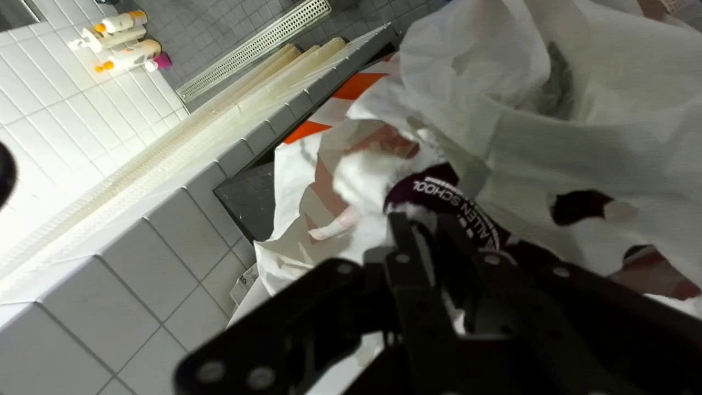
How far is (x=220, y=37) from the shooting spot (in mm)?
1583

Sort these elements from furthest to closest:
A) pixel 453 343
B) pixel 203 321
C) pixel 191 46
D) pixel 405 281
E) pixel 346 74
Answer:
pixel 191 46, pixel 346 74, pixel 203 321, pixel 405 281, pixel 453 343

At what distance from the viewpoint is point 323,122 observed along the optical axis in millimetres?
287

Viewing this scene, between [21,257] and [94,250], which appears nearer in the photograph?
[94,250]

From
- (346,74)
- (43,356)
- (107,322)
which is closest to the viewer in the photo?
(43,356)

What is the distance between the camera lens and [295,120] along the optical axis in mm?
817

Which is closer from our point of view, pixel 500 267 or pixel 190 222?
pixel 500 267

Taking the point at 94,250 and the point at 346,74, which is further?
the point at 346,74

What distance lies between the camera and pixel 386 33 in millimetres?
1266

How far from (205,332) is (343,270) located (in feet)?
1.70

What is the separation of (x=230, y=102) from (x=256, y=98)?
0.17m

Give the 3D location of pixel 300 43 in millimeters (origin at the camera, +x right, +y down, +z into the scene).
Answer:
(-186, -567, 1477)

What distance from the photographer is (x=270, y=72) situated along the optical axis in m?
1.28

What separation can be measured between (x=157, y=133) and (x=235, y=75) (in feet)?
1.45

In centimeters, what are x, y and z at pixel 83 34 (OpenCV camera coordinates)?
(-101.5, -61.7, 152.6)

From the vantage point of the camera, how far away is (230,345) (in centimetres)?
8.8

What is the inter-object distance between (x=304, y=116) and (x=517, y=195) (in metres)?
0.69

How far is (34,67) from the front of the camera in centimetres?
142.3

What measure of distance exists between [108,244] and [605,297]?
532 mm

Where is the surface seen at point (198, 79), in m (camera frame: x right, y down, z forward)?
(-0.669, -0.516, 1.758)

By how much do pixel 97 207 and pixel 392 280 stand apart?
73.4cm

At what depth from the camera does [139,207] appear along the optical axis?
23.45 inches

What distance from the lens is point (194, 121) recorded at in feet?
3.33
